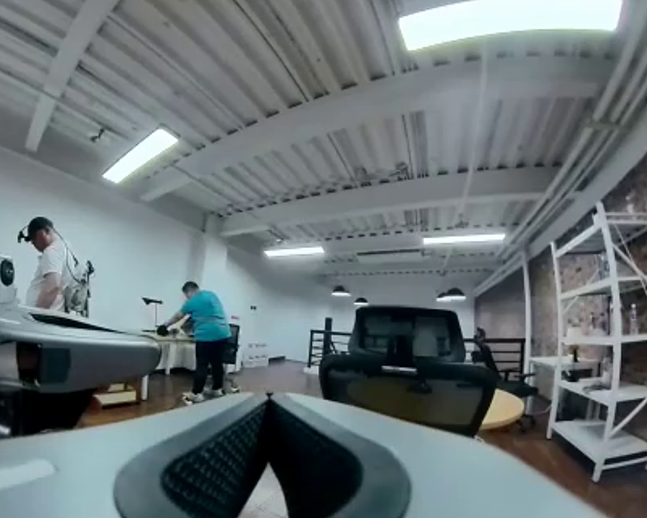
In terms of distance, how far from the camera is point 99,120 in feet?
5.885

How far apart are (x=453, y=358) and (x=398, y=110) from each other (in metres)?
1.829

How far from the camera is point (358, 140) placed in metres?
2.567

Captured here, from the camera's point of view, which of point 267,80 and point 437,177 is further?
point 437,177

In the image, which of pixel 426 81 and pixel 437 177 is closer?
pixel 426 81

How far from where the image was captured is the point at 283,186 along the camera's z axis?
3504 millimetres

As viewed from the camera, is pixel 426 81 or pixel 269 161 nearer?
pixel 426 81

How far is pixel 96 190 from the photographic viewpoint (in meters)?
2.379

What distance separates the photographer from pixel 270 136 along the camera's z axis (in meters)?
2.148

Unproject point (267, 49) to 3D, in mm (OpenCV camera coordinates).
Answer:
(-348, -1597, 1503)

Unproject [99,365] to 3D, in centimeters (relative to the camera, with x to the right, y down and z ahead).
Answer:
(-12.3, 6.0, 9.3)

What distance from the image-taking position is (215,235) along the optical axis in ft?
14.086

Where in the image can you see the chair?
(416, 371)

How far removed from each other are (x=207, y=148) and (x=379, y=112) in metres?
1.899

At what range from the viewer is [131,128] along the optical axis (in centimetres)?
204.5

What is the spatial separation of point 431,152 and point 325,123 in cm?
143.2

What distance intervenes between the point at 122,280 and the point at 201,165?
6.600 feet

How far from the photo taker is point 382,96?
176.9 centimetres
